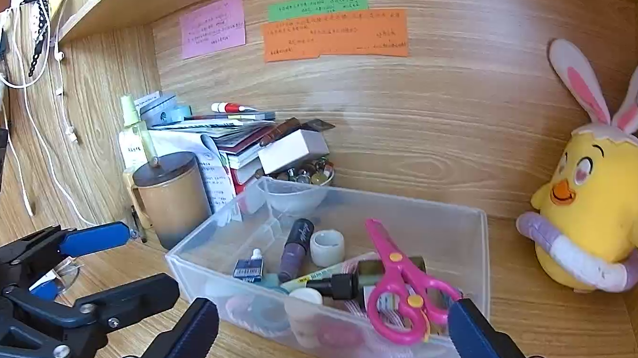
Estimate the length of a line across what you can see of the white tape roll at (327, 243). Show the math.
Actual size: about 3.6 cm
Edge pixels: (310, 249), (344, 247)
Size in the image = sqrt((344 - 310)^2 + (249 - 247)^2) = 34 px
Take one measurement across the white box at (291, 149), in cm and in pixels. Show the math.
Actual size: about 9.1 cm
Edge pixels: (260, 160), (323, 138)
Size in the image = sqrt((323 - 260)^2 + (160 - 138)^2) = 67 px
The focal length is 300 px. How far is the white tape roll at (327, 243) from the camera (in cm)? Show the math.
Distance from the camera = focal length * actual size / size in the image = 300 * 3.6 / 34 = 31.8 cm
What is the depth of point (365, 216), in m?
0.317
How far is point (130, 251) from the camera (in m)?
0.370
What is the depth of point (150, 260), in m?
0.351
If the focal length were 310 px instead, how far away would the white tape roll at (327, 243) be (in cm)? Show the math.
Distance from the camera = focal length * actual size / size in the image = 310 * 3.6 / 34 = 32.8 cm
